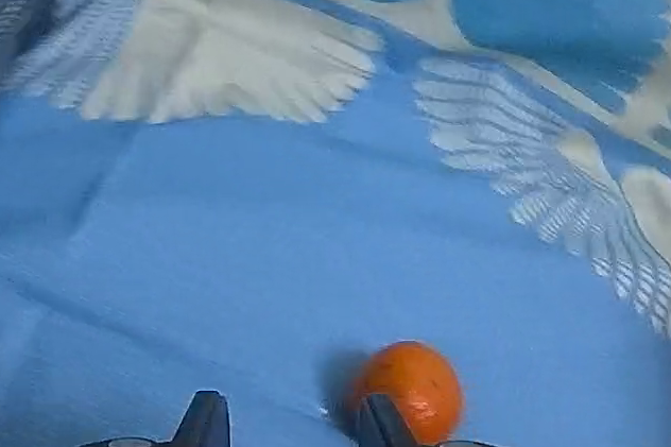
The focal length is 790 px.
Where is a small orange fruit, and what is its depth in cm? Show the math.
Location: (405, 371)
Edges: (365, 364), (461, 413)
Size in the image = sqrt((461 - 365)^2 + (413 - 364)^2) = 108 px
Actual size ≈ 3.7 cm
Depth = focal length * actual size / size in the image = 790 * 3.7 / 108 = 27.1 cm
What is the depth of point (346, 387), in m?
0.273
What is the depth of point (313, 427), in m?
0.261
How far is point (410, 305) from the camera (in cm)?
31.4
